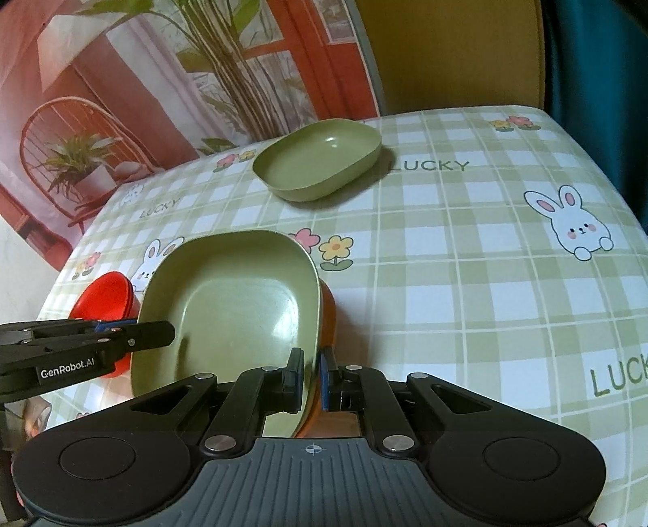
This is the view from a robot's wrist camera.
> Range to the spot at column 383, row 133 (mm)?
381 millimetres.
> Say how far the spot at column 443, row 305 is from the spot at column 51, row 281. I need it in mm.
1446 millimetres.
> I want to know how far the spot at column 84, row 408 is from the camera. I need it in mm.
265 millimetres.
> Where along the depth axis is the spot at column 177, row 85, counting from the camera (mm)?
447 millimetres.
